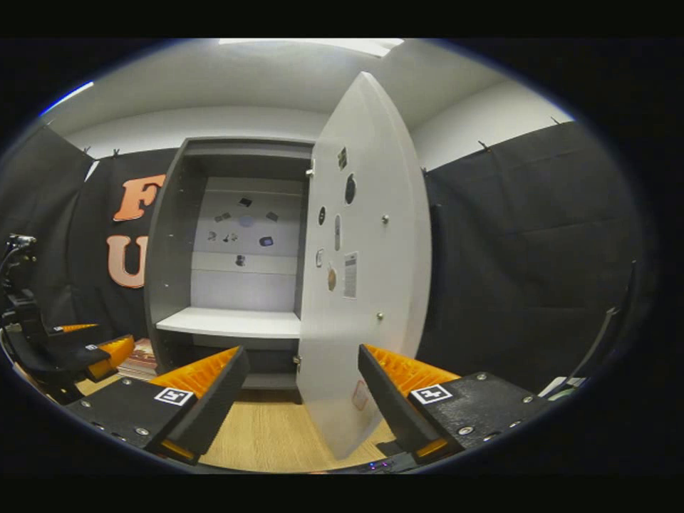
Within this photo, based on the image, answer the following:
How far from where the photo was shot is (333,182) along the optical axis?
35.2 cm

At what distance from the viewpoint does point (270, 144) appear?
0.559m

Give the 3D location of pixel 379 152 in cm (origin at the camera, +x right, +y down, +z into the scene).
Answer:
(4.1, -11.6, 20.1)

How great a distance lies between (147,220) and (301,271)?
84.1 cm

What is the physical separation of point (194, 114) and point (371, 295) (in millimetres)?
2167

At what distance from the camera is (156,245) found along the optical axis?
0.416 metres

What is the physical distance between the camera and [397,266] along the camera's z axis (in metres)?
0.166

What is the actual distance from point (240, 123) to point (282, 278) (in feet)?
5.101

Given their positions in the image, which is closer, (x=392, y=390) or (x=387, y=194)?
(x=392, y=390)

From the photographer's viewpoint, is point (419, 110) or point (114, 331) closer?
point (114, 331)

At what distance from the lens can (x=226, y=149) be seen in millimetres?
520

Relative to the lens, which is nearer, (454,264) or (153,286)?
(153,286)

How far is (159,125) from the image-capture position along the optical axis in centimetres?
113.8

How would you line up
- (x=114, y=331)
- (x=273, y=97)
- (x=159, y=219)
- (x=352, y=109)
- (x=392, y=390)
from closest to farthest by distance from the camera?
1. (x=392, y=390)
2. (x=352, y=109)
3. (x=159, y=219)
4. (x=114, y=331)
5. (x=273, y=97)

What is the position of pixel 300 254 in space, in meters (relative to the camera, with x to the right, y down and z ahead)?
(-0.134, -0.007, 0.721)

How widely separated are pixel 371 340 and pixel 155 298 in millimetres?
562

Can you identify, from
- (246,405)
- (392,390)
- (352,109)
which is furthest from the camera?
(246,405)

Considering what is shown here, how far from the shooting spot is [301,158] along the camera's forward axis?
58.7 centimetres

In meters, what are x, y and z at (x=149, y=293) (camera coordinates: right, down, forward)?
(-0.468, 0.103, 0.401)

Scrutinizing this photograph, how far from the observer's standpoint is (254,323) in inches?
22.79

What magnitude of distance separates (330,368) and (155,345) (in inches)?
19.95

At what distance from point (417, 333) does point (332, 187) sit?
11.39 inches

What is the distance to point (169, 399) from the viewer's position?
5.1cm
